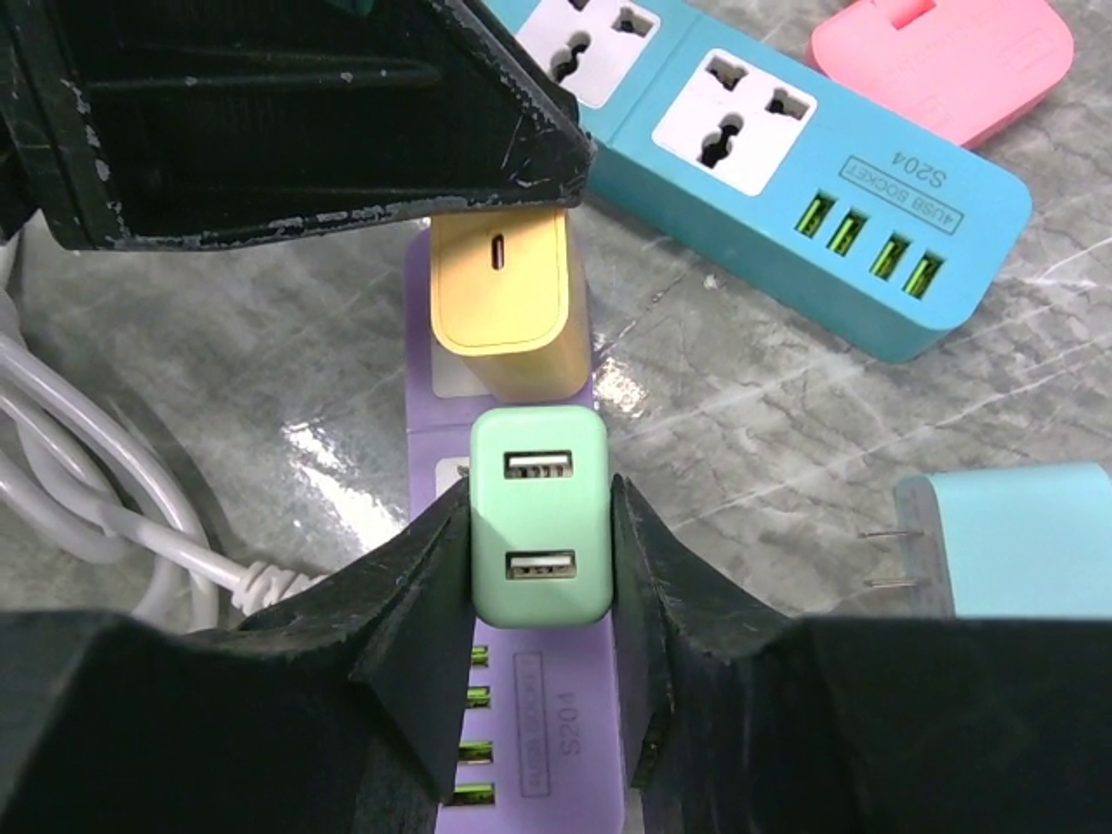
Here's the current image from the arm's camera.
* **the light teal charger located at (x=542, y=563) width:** 2.7 cm
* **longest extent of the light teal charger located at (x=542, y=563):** 4.2 cm
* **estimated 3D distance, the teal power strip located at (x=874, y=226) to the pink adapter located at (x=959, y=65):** 6.6 cm
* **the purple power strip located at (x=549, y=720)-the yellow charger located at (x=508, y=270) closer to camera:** the yellow charger
